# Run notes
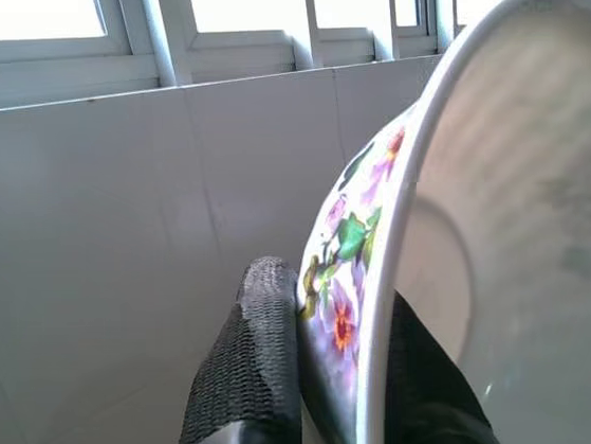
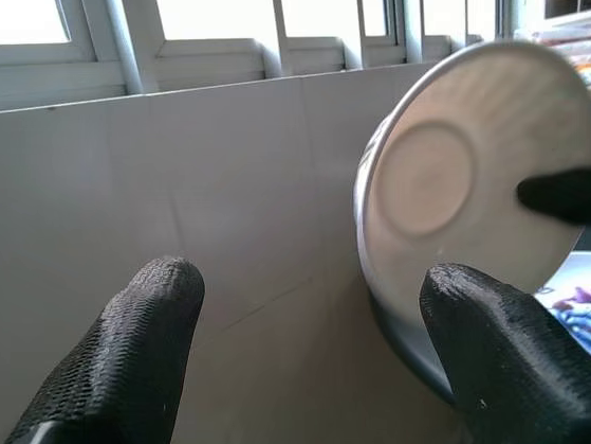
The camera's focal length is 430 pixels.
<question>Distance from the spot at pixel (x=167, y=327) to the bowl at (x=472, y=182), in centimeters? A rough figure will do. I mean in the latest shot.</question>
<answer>roughly 25 cm</answer>
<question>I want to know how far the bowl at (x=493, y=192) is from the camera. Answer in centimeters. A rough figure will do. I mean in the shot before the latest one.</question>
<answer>The depth is 14 cm.</answer>
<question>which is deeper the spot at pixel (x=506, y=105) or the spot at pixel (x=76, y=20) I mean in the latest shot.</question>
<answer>The spot at pixel (x=76, y=20) is further.</answer>
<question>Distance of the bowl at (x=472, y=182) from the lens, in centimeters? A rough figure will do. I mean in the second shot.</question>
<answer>Looks like 28 cm.</answer>
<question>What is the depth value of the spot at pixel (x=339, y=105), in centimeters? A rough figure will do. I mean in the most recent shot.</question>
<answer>54 cm.</answer>
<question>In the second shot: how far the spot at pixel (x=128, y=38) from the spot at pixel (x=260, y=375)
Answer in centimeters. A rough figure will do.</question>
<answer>It comes to 38 cm.</answer>
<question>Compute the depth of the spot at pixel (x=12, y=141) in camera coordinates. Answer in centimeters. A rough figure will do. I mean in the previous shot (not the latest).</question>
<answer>It's roughly 28 cm from the lens.</answer>
